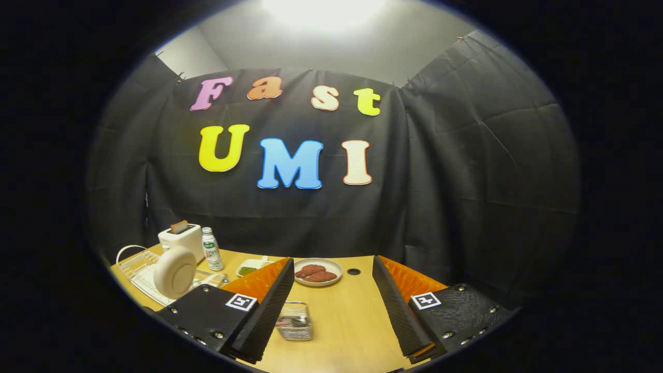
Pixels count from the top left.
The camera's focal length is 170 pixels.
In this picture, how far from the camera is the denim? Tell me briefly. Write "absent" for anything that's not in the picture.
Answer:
absent
Are the camera and point column 262, row 191 less than 200 centimetres apart? (yes/no)
Answer:
Yes
Locate the bottle and estimate the distance from the camera (centimetres). Write "absent" for anything that's not in the picture.
Answer:
column 211, row 251, 44.1 centimetres
